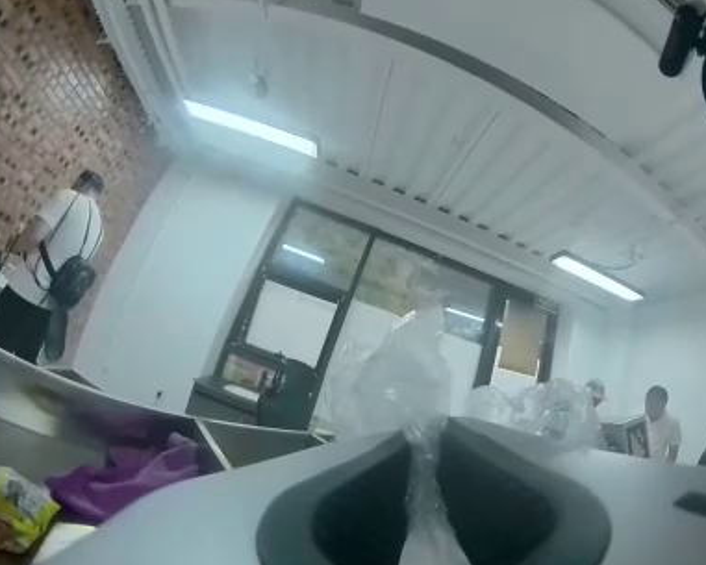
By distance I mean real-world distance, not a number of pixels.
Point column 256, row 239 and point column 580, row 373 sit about three hundred sixty-six centimetres from each other.
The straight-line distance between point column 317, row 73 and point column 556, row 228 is two hundred thirty-four centimetres.
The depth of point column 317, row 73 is one hundred sixty-six centimetres.
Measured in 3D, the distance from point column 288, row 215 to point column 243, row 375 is one hundred fifty-eight centimetres.
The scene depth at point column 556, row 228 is two hundred eight centimetres.
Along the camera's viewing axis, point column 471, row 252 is two hundred seventy-two centimetres out.
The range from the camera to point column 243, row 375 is two hundred forty-six centimetres.
